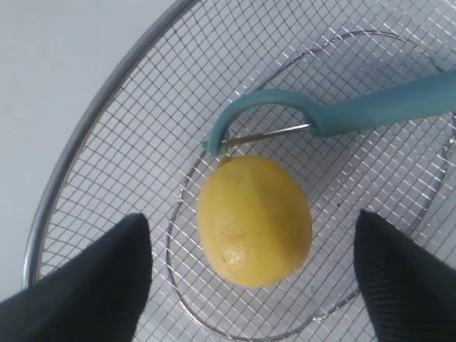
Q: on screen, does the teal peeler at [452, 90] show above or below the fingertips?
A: Above.
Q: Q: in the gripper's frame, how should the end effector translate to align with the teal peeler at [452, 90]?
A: Right 0.110 m, up 0.022 m.
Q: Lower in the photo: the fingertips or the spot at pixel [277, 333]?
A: The spot at pixel [277, 333].
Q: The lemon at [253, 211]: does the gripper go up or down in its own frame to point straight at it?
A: Down.
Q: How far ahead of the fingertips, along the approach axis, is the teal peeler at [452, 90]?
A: ~0.107 m.
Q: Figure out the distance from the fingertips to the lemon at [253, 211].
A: ~0.054 m.
